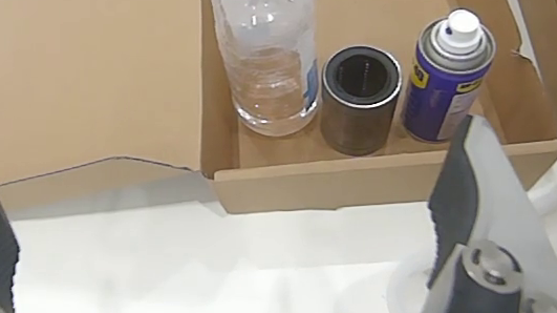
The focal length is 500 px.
Suppose the image were accidentally flipped horizontally. Would the spray can @ x=448, y=76 then show up to the right or left of the black cylinder @ x=361, y=97?
Answer:
Left
To bring the spray can @ x=448, y=76 into the middle of the view after focusing on the black cylinder @ x=361, y=97, should I tell the operator to pan left or right?
Answer:
Right
